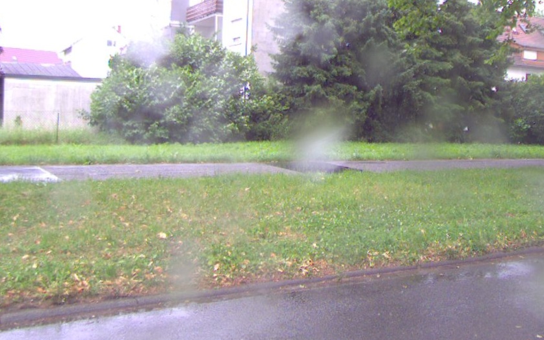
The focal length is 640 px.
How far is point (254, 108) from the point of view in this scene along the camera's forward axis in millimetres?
29182

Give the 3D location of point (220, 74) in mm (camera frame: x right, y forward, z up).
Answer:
(-2110, 26169, 3779)

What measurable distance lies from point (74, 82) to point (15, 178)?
62.8 feet

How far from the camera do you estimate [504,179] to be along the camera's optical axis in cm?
1244

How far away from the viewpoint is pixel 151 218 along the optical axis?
23.9 ft

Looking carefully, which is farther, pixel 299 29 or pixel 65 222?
pixel 299 29

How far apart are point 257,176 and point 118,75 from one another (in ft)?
49.8

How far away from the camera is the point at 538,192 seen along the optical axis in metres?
10.5

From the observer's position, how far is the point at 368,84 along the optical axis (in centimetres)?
3116

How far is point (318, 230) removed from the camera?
23.7 ft

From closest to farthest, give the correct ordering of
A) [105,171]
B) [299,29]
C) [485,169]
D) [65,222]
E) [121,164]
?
[65,222] < [105,171] < [121,164] < [485,169] < [299,29]

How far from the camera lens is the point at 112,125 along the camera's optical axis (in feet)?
79.6

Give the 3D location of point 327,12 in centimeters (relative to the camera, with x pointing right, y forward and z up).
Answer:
(265, 3006, 723)

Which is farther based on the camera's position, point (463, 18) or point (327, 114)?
point (463, 18)

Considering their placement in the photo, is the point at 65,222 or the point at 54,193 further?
the point at 54,193

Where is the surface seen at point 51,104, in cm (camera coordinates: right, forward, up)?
(-933, 2716, 265)

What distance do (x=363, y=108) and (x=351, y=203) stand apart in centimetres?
2261

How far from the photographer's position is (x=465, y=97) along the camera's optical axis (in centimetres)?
3291

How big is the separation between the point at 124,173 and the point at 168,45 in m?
16.5

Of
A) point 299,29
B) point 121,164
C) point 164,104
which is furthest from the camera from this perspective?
point 299,29

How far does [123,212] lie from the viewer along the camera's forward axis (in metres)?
7.80

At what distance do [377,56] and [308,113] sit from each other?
448 cm

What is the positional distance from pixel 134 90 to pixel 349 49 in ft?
36.8
